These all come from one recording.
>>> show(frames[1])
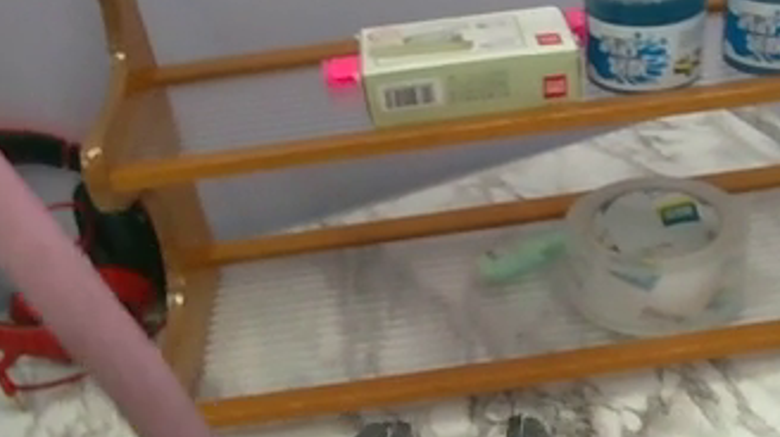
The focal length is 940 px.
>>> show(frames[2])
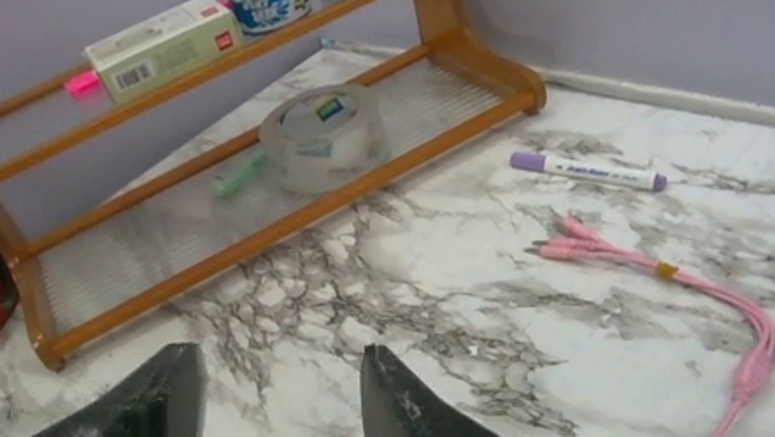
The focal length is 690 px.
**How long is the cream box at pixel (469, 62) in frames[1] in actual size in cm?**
11

